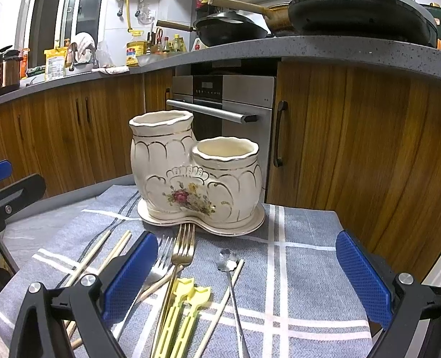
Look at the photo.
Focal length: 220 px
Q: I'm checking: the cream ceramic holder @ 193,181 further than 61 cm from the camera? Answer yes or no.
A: no
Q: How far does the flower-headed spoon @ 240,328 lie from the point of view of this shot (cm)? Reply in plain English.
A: About 17 cm.
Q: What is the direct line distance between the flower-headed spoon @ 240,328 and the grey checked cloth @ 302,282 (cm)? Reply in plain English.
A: roughly 9 cm
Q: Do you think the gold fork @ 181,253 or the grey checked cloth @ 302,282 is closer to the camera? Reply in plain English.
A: Looks like the grey checked cloth.
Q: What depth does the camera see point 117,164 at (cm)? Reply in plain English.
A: Approximately 135 cm.
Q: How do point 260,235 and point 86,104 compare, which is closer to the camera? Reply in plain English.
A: Point 260,235, by the look of it.
